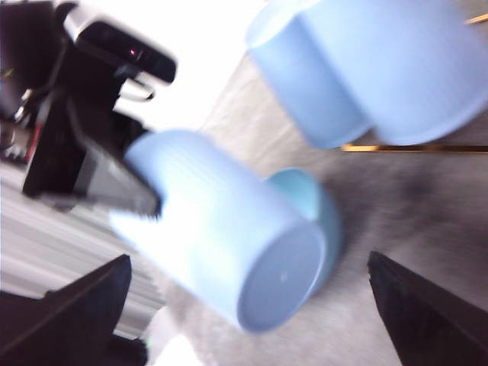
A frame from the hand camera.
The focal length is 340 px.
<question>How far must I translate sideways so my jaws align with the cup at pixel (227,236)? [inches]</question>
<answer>0.4 inches left</answer>
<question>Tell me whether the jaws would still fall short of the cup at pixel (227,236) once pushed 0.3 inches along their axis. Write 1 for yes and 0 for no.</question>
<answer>1</answer>
